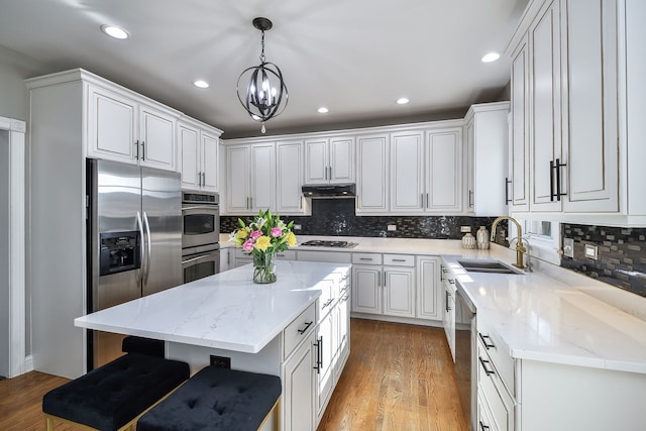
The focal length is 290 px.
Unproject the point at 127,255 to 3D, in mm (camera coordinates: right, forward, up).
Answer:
(-1637, 2434, -338)

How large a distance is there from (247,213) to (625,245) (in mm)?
4011

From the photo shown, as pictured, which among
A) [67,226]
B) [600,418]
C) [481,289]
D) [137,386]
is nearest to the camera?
[600,418]

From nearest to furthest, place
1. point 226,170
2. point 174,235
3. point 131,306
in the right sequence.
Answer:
point 131,306 → point 174,235 → point 226,170

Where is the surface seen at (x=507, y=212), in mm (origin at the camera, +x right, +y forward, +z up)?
(1844, 2906, 30)

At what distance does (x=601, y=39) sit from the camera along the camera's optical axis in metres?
0.98

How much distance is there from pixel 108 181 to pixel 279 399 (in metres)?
2.11

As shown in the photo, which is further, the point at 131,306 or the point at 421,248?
the point at 421,248

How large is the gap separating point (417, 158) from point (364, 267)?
4.93 ft

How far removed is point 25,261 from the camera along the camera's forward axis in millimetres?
2359

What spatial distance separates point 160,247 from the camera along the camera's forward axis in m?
2.71

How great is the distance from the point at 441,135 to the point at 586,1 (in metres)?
2.54

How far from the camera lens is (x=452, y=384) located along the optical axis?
2.24 meters

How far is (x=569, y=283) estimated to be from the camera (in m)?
1.71

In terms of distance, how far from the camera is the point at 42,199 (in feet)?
7.65

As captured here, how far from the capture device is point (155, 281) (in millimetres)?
2664

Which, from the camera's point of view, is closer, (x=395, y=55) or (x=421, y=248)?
(x=395, y=55)

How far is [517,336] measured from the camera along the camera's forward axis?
105 cm

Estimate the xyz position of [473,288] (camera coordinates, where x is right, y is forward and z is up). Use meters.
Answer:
(0.89, 1.71, -0.43)

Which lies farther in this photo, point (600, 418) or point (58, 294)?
point (58, 294)

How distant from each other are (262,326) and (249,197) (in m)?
3.43

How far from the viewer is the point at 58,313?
228 cm

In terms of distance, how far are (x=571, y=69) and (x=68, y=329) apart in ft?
11.4
